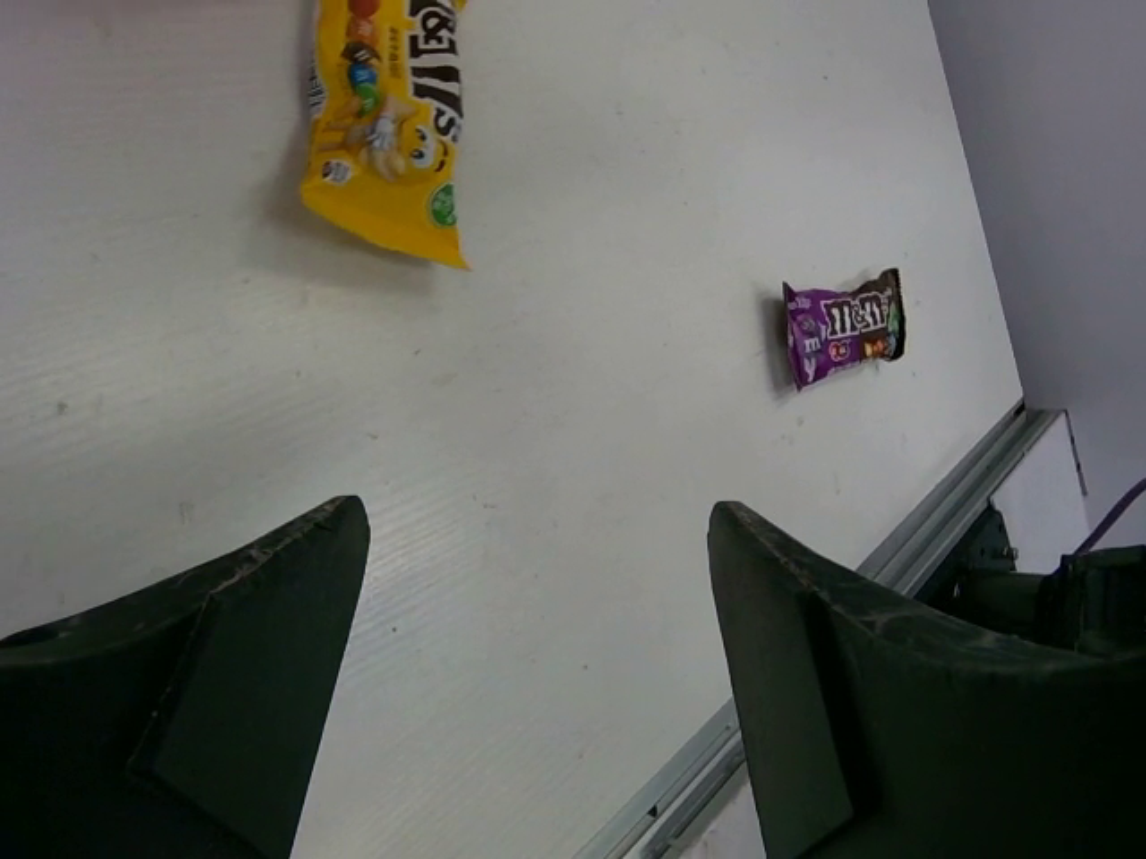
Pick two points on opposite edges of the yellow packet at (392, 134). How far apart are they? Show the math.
Actual span ~ 5.0 cm
Opposite edges: (312, 134), (459, 134)
Span in pixels = 459 - 312 = 147 px
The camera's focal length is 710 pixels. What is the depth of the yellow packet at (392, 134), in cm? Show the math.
Depth = focal length * actual span / span in pixels = 710 * 5.0 / 147 = 24.1 cm
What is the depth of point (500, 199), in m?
0.30
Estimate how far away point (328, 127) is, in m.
0.23
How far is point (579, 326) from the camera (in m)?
0.32
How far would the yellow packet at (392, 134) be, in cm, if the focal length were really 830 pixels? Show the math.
Depth = focal length * actual span / span in pixels = 830 * 5.0 / 147 = 28.2 cm
